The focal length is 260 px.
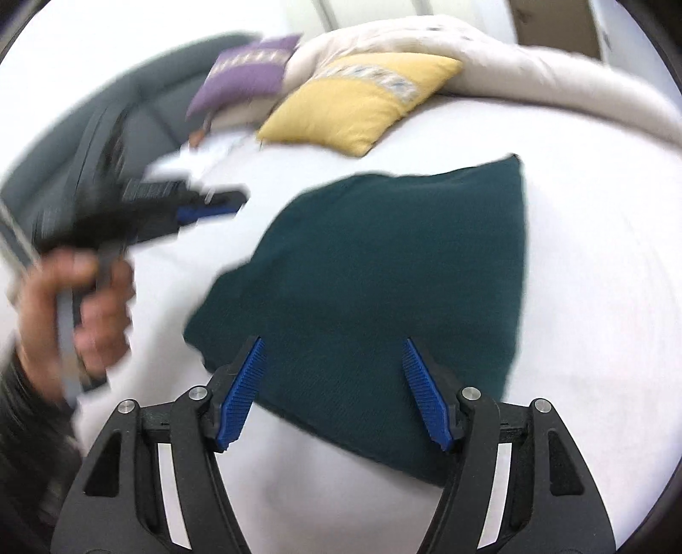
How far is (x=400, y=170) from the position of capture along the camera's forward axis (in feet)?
1.174

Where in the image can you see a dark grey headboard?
[51,157]

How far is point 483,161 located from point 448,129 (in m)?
0.155

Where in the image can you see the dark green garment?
(384, 277)

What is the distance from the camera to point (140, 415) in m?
0.061

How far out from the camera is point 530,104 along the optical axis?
1.309 feet

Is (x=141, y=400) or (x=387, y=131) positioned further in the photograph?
(x=387, y=131)

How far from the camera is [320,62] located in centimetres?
81.7

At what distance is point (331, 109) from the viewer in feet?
1.633

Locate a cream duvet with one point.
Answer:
(533, 68)

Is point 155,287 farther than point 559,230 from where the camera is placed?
Yes

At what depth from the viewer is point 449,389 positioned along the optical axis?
79 millimetres

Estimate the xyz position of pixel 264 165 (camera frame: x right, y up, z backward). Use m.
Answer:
(-0.173, 0.274, -0.596)

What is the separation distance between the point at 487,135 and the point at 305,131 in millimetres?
386

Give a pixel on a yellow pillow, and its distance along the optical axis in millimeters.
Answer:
(362,98), 491 millimeters

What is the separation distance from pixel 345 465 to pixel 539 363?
140mm

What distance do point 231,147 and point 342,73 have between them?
60.0 centimetres

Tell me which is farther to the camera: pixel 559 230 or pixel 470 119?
pixel 470 119

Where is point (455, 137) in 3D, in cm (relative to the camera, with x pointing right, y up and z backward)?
(20.9, 24.0, -37.7)

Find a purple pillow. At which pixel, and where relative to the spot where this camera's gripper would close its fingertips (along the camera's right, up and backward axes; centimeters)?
(247, 73), offset (-33.7, 82.6, -62.8)

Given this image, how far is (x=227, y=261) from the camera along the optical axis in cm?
35.7

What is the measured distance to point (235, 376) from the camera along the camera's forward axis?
8.8 cm
